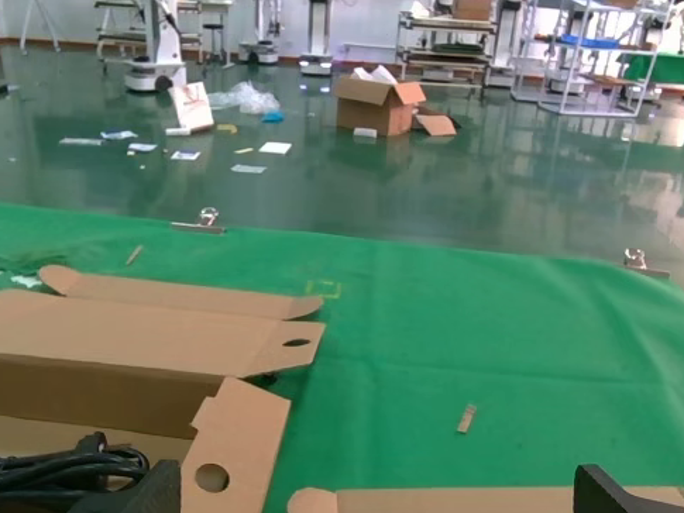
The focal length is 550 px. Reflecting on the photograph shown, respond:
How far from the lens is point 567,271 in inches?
28.49

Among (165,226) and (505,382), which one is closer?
(505,382)

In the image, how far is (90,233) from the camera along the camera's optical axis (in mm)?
739

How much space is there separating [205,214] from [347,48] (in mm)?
5712

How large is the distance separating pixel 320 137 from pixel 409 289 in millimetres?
3605

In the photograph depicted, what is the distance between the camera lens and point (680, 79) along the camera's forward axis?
4.881m

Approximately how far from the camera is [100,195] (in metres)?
2.914

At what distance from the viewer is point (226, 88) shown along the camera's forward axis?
5.153 meters

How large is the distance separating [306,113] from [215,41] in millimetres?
2166

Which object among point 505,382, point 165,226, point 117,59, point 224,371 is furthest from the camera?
point 117,59

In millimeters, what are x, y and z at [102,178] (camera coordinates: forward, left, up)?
(3119, 1361, 445)

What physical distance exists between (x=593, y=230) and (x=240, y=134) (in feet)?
8.264

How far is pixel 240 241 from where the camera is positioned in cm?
75.4

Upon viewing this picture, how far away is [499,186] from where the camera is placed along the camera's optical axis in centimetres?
340.2

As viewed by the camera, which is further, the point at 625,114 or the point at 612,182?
the point at 625,114

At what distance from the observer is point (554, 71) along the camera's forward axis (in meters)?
5.408

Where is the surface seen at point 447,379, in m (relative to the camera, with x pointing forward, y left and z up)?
(0.520, -0.099, -0.115)

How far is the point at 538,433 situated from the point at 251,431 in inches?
9.86

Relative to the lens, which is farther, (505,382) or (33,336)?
(505,382)

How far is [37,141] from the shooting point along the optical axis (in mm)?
3570

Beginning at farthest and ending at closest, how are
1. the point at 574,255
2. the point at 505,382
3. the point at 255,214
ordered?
the point at 255,214 → the point at 574,255 → the point at 505,382

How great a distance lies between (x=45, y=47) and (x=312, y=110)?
363.2 cm

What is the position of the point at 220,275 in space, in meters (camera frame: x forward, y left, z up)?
(0.665, 0.145, -0.023)
